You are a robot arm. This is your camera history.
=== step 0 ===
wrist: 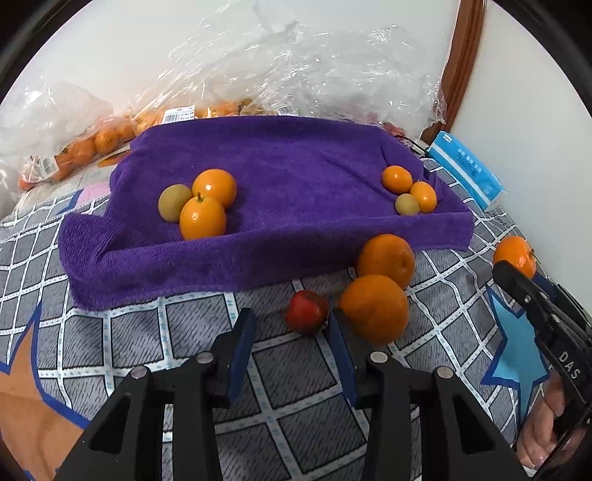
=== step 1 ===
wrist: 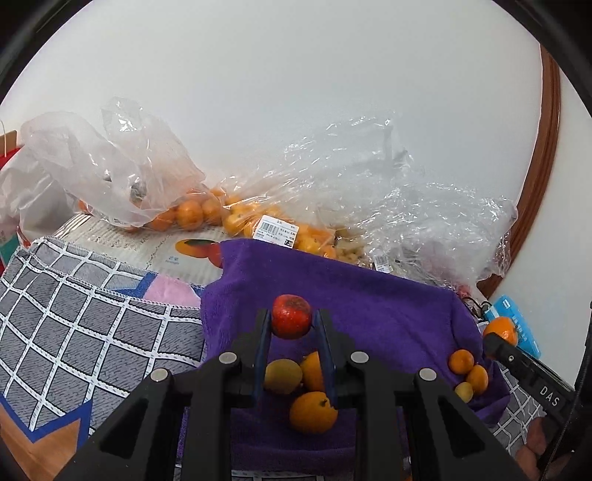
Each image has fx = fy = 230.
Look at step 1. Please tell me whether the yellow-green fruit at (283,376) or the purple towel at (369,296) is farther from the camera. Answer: The purple towel.
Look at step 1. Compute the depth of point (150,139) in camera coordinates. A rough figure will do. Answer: 166 millimeters.
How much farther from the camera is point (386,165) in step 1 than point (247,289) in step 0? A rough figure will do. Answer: 179 millimeters.
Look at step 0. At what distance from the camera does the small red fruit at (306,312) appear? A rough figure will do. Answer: 114 millimeters.
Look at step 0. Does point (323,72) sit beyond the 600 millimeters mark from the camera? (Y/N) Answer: N.
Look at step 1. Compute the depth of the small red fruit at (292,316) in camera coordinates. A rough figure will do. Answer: 110 millimeters.
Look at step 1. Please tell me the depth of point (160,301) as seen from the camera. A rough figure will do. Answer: 180 millimeters.
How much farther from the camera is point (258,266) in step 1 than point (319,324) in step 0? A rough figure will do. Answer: 105 millimeters.
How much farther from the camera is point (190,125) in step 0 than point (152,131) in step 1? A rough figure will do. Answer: 48 millimeters.
